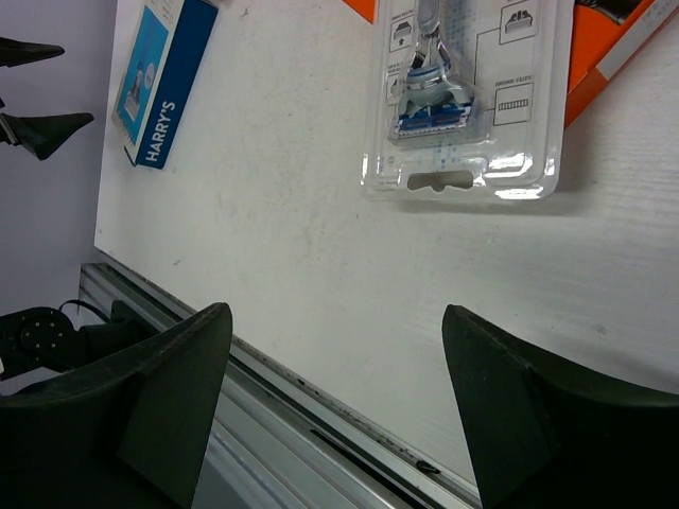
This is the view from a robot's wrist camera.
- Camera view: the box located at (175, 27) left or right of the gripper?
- Left.
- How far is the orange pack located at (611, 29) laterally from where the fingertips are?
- 10.2 centimeters right.
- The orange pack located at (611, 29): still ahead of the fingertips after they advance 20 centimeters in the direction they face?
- No.
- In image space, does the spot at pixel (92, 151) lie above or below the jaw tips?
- Above.
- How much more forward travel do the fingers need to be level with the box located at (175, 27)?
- 34.5 centimeters.
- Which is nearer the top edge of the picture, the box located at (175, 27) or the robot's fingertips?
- The box located at (175, 27).
